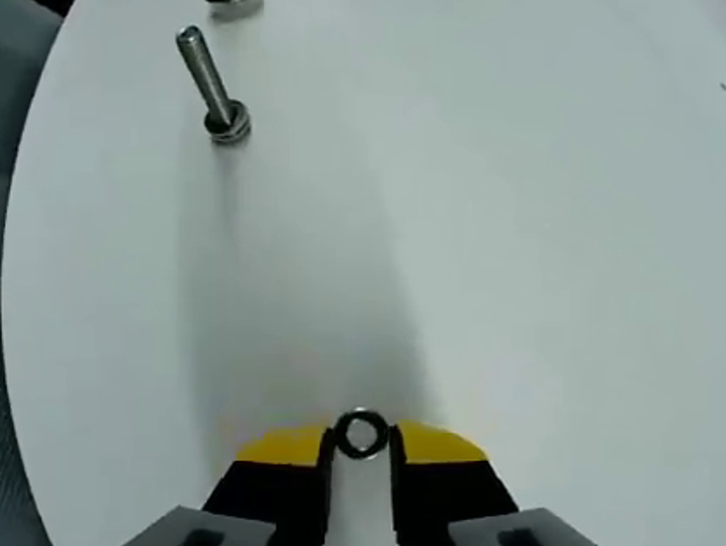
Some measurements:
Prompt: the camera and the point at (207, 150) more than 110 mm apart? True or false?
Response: True

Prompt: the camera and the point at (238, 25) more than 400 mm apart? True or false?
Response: False

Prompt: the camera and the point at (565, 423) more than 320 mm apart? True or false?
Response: False

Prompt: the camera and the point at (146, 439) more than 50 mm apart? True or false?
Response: True

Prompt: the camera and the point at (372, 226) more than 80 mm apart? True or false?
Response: True

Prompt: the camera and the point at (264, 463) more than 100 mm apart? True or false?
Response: False

